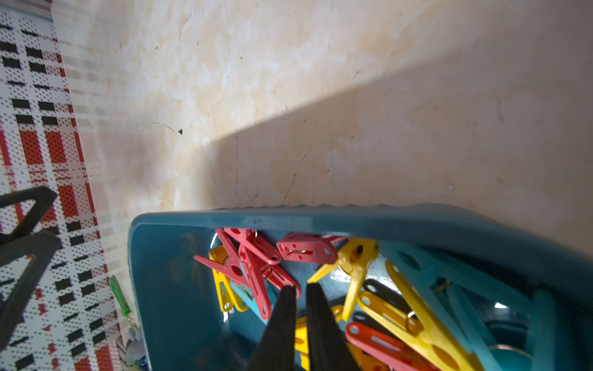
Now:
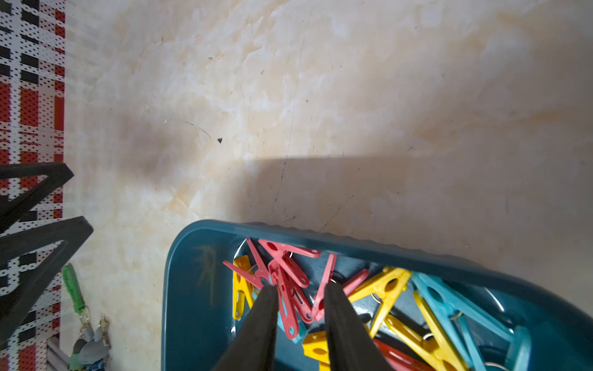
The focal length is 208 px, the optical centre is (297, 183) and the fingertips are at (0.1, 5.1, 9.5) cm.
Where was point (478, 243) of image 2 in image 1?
[465, 181]
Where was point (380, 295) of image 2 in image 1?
[346, 268]
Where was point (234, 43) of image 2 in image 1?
[170, 22]
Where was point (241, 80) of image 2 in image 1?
[184, 60]
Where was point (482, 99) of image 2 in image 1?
out of view
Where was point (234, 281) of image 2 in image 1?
[214, 273]
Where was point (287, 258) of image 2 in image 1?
[252, 240]
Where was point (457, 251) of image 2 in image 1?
[437, 196]
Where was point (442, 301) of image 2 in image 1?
[419, 269]
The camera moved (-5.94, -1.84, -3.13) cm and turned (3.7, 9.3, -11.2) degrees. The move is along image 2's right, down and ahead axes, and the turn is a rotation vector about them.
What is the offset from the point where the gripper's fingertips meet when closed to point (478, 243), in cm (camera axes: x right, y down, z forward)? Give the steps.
Same point in image 1: (465, 181)
Lens distortion: small
Without the rotation = (465, 181) rotated by (-3.7, -9.3, 11.2) degrees = (413, 220)
Disparity in x = 413 - 478 = -65 px
Pixels from centre = 413 - 297 = 116 px
Depth = (focal length · move right - pixels from centre · move ahead) / disparity = (208 · (-5.94) - 116 · (-3.13)) / (-65) = (-1235.52 - (-363.08)) / (-65) = -872.44 / (-65) = 13.4 cm
Right of the camera ≈ 11.7 cm
Down from the camera ≈ 3.7 cm
Offset = (right, down, depth) - fingertips = (11.7, 3.7, 13.4) - (0.1, 5.1, 9.5) = (11.6, -1.4, 3.9) cm
If I closed now, would that point be between the fingertips? no
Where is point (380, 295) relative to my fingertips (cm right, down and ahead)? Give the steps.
Same point in image 1: (346, 268)
Lens distortion: small
Without the rotation = (346, 268) rotated by (-3.7, -9.3, 11.2) degrees = (294, 287)
Disparity in x = 294 - 380 = -86 px
Pixels from centre = 294 - 297 = -3 px
Depth = (focal length · move right - pixels from centre · move ahead) / disparity = (208 · (-5.94) - (-3) · (-3.13)) / (-86) = (-1235.52 - 9.39) / (-86) = -1244.91 / (-86) = 14.5 cm
Right of the camera ≈ 5.9 cm
Down from the camera ≈ 7.3 cm
Offset = (right, down, depth) - fingertips = (5.9, 7.3, 14.5) - (0.1, 5.1, 9.5) = (5.8, 2.2, 5.0) cm
If I closed now, would that point be between the fingertips? no
